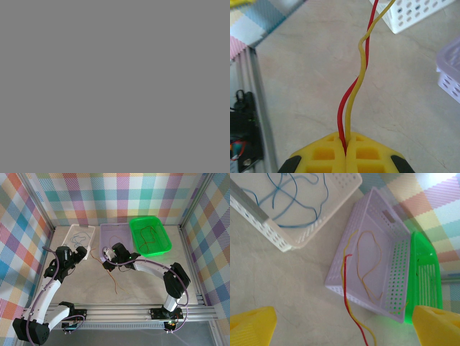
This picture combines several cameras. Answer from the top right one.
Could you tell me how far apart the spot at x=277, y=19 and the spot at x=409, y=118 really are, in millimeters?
531 mm

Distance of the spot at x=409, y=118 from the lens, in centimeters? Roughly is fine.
21 cm

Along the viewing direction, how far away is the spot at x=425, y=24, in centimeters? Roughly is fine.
26 cm

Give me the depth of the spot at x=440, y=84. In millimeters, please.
200 mm

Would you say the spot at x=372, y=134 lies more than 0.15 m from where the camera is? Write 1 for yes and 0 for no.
1

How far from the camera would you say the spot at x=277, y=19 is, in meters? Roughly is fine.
0.50 m

